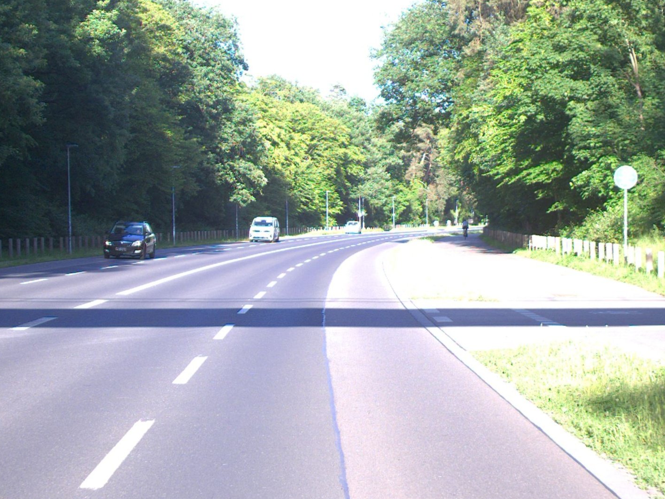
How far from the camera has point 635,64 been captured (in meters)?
62.0

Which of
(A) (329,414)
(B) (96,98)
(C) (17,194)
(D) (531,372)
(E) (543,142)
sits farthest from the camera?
(C) (17,194)

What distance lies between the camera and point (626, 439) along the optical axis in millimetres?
11120

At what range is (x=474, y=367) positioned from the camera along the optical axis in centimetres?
1756

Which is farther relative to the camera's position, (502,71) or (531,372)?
(502,71)

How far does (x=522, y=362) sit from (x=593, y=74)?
140 ft

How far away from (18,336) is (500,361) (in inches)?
266

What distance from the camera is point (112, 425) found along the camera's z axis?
1216 cm

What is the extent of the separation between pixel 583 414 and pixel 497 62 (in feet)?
208

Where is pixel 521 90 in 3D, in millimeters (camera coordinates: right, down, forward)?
(7416, -6179, 63140)

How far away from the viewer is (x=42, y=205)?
76.2 m

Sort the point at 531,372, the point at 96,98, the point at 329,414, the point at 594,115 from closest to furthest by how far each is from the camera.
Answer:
the point at 329,414, the point at 531,372, the point at 594,115, the point at 96,98

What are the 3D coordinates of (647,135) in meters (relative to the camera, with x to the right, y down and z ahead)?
(10.22, -3.68, 52.31)

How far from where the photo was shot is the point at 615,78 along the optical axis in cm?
5639

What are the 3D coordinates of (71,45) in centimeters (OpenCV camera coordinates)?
(-1032, -804, 6360)

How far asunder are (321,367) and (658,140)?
37102mm

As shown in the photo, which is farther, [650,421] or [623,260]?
[623,260]

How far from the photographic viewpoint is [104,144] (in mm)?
77627

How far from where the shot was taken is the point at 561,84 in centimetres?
5729

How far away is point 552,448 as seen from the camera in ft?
37.1

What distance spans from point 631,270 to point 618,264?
8.93 ft

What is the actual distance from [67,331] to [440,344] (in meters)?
5.25

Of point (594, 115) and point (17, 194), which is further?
point (17, 194)
